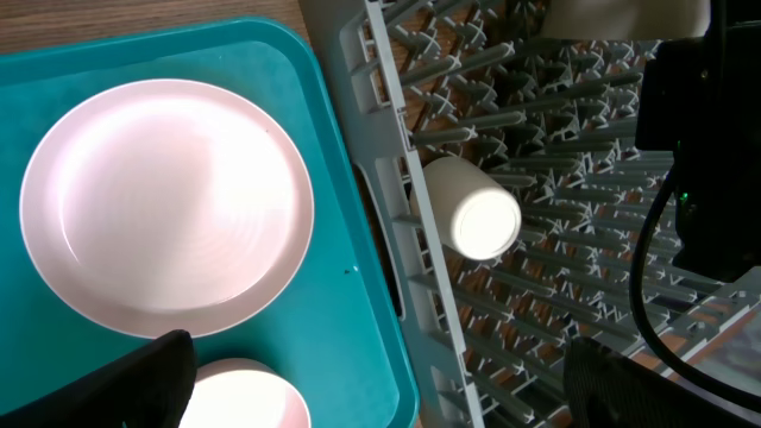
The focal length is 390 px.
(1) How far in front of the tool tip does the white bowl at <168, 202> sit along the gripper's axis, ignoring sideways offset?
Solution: 7.4 in ahead.
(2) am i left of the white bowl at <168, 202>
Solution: No.
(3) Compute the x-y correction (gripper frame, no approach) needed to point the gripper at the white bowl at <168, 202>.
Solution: Go 6.2 in to the left and 1.8 in down.
